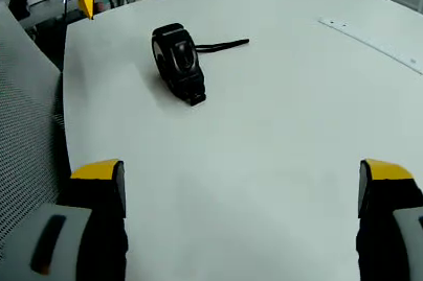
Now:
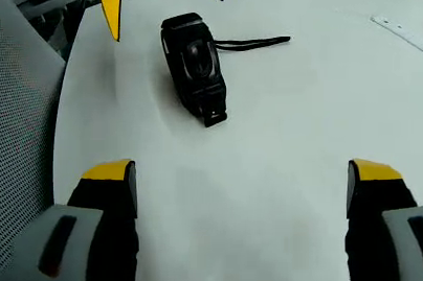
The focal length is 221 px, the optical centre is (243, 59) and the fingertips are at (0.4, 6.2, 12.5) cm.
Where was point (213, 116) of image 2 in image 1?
[196, 97]
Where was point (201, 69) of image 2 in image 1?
[187, 61]
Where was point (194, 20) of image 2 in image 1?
[178, 28]
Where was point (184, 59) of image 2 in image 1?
[174, 54]
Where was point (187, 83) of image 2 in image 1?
[175, 73]
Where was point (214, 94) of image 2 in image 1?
[195, 81]
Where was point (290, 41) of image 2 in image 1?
[249, 43]
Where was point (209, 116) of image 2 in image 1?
[193, 97]
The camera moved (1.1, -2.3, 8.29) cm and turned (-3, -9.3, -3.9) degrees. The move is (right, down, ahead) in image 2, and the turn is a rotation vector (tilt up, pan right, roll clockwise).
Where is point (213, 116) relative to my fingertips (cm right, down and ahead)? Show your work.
Same point in image 1: (196, 97)
Lens distortion: small
With the camera's turn undone = (196, 97) rotated by (3, 9.3, 3.9) degrees = (231, 83)
Parallax in y = 83 − 116 = -33 px
Pixels from centre = 83 − 59 = 24 px
Depth = (focal length × move down − pixels from centre × move ahead) / parallax = (221 × (-2.3) − 24 × 8.29) / (-33) = (-508.3 − 198.96) / (-33) = -707.26 / (-33) = 21.4 cm
Right of the camera ≈ -3.0 cm
Down from the camera ≈ 5.7 cm
From the fingertips = (right, down, depth) − fingertips = (-3.0, 5.7, 21.4) − (0.4, 6.2, 12.5) = (-3.4, -0.5, 8.9) cm
Is that point where the fingertips would close? no
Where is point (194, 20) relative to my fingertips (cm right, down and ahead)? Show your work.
Same point in image 1: (178, 28)
Lens distortion: too large to triangulate
Depth ≈ 20.7 cm
Right of the camera ≈ -4.8 cm
Down from the camera ≈ -3.8 cm
From the fingertips = (right, down, depth) − fingertips = (-4.8, -3.8, 20.7) − (0.4, 6.2, 12.5) = (-5.2, -10.0, 8.2) cm
Is that point where the fingertips would close? no
